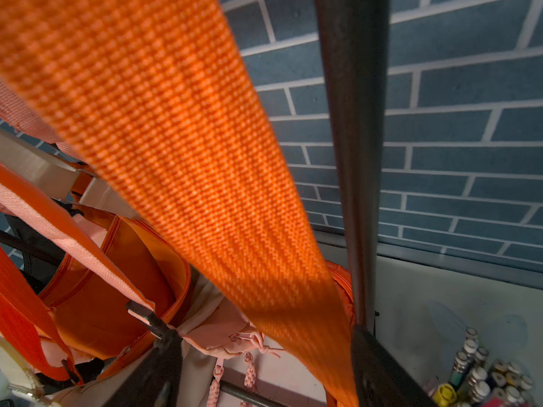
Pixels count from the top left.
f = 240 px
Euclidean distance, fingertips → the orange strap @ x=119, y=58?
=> Roughly 9.4 cm.
